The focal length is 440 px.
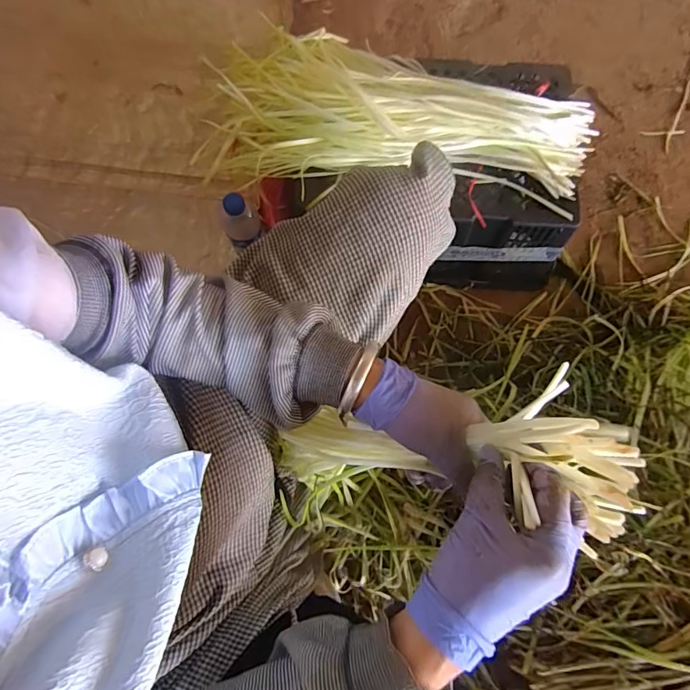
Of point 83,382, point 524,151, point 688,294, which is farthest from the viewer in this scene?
point 688,294

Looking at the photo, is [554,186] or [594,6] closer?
[554,186]

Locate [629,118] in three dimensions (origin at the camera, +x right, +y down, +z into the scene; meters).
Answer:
(0.551, -0.439, 0.856)

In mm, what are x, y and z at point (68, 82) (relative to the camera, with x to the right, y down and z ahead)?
(-565, -537, 904)

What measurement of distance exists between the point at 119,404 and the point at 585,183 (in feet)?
2.859

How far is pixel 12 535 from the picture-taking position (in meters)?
0.209

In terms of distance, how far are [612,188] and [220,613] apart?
91.5cm

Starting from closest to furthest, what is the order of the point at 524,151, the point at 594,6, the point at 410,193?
the point at 410,193 < the point at 524,151 < the point at 594,6

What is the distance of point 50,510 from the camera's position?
0.228 m

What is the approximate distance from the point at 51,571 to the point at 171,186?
29.89 inches

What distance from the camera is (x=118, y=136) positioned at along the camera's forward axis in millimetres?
864

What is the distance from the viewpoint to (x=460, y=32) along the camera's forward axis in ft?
3.007

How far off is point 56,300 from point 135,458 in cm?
10.5

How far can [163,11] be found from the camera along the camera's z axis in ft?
3.098

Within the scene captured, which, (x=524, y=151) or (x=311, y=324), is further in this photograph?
(x=524, y=151)

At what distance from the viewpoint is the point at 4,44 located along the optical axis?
2.994 ft

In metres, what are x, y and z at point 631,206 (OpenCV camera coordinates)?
(0.526, -0.254, 0.811)

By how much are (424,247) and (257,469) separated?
0.251 meters

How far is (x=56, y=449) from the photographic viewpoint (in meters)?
0.236

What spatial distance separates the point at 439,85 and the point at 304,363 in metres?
0.504

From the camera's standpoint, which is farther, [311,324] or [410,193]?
[410,193]

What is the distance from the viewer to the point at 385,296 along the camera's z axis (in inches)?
16.52

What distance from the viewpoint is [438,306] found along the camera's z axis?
77.2 cm
